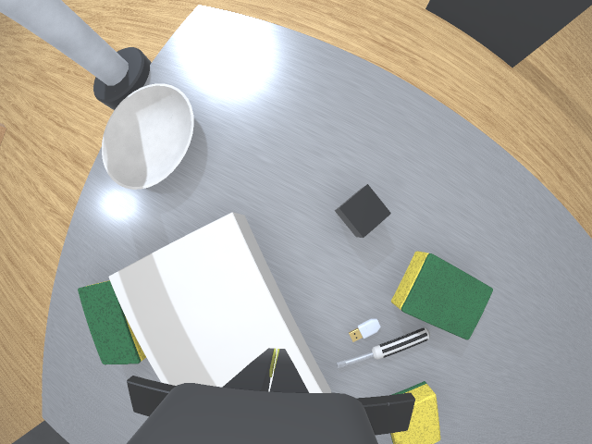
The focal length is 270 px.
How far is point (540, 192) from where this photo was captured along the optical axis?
28.1cm

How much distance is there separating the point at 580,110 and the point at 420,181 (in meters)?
1.777

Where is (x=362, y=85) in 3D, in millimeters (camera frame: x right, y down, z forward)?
(78, -161, 289)

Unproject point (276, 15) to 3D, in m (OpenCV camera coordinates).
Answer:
(-0.084, -0.875, 0.925)

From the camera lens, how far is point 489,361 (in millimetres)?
276

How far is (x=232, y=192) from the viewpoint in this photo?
0.946 feet

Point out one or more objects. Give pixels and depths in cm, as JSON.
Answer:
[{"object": "cube", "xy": [363, 212], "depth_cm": 24.9}, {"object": "bowl", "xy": [147, 136], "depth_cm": 28.8}, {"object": "USB stick", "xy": [364, 329], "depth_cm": 27.4}, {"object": "screwdriver", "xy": [390, 347], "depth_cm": 26.5}, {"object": "box", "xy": [211, 308], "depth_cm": 23.2}, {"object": "sponge", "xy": [441, 295], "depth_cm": 24.2}]

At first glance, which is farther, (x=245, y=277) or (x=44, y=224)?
(x=44, y=224)

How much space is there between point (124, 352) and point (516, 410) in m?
0.591

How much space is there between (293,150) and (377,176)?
9.6 centimetres

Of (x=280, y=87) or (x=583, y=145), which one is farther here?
(x=583, y=145)

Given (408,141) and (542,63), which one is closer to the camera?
(408,141)

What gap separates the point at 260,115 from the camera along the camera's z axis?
29.0 centimetres

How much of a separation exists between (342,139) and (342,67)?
9.6cm

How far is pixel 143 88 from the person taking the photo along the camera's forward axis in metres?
0.268

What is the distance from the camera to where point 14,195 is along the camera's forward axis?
93.3cm

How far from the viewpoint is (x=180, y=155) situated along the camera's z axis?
271 mm

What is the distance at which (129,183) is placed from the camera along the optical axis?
26.9 centimetres
